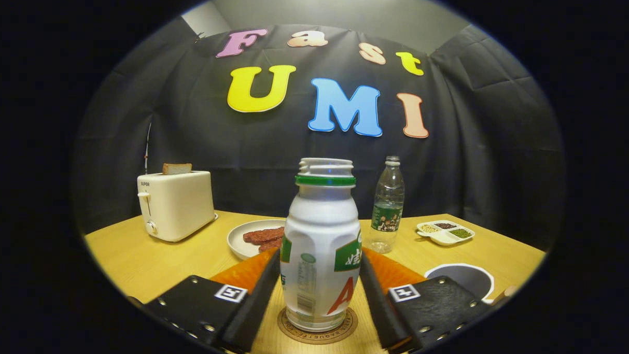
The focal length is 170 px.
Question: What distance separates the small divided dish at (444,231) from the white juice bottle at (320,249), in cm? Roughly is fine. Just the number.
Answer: 44

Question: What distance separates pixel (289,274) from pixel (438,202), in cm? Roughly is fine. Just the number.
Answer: 92

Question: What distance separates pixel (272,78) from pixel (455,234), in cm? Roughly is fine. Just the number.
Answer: 98

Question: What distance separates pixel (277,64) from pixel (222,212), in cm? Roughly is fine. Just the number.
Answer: 82

